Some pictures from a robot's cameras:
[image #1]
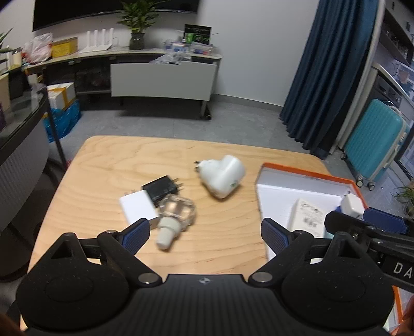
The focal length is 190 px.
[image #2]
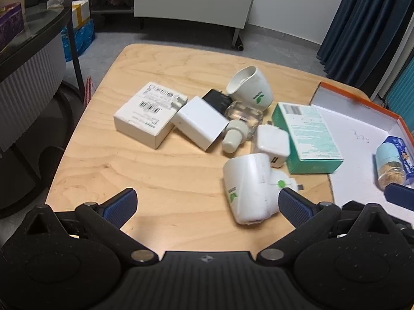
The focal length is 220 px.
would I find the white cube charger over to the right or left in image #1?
Left
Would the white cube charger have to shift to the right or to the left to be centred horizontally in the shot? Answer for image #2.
Left
